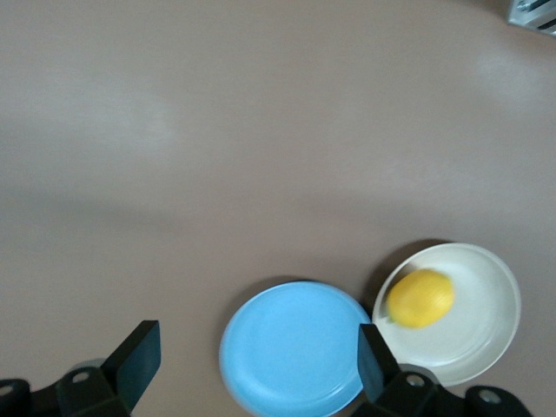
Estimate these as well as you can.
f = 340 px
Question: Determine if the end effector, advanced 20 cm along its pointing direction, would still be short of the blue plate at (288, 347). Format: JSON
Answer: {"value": true}

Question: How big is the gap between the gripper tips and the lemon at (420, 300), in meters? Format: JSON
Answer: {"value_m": 0.285}

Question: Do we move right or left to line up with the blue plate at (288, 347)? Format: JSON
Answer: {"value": "right"}

